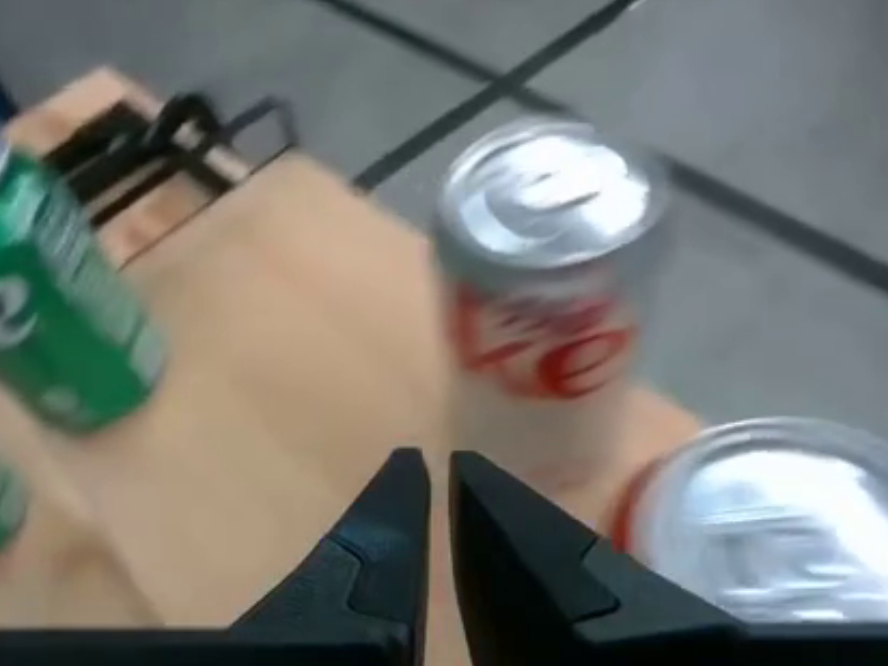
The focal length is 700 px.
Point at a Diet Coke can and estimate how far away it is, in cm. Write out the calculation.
Location: (552, 197)
Edges: (444, 279), (639, 326)
Apparent span = √((639 - 444)² + (326 - 279)²) = 201 px
True span ≈ 5.4 cm
Distance from the camera = focal length × true span / apparent span = 700 × 5.4 / 201 = 18.8 cm
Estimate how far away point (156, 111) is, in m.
0.672
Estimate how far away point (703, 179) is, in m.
1.658
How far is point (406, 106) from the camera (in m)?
1.981
